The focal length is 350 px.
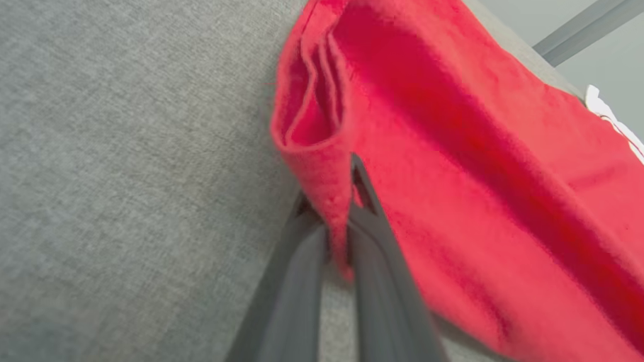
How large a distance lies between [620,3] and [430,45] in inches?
24.50

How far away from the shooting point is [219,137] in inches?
4.66

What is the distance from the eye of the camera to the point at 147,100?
0.364 ft

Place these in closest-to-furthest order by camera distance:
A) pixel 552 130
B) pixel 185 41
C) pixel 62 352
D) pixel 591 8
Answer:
pixel 62 352 < pixel 185 41 < pixel 552 130 < pixel 591 8

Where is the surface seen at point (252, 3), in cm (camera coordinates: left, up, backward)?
(3.1, 7.9, -14.6)

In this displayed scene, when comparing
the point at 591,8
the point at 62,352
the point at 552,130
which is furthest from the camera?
the point at 591,8

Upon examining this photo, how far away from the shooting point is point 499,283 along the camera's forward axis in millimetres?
145

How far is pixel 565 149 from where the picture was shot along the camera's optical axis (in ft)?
0.700

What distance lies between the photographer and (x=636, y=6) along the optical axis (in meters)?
0.517

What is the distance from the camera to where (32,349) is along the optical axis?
0.271ft

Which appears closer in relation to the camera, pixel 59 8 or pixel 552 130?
pixel 59 8

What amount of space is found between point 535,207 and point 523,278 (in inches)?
1.35

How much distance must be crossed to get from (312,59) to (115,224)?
9.1 cm

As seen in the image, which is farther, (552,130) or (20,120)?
(552,130)

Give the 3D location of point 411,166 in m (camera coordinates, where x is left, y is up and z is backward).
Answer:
(-0.039, 0.007, -0.150)

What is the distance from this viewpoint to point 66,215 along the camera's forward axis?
0.303 ft

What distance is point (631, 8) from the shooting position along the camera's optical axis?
0.522m

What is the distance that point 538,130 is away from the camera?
20.7cm

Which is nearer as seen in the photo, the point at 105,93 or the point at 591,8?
the point at 105,93

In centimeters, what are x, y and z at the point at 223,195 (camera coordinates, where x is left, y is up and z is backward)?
(3.2, -0.5, -11.3)

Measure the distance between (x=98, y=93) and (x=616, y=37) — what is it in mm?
776

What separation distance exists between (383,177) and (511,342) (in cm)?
8.5

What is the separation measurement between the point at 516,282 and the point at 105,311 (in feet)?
0.493
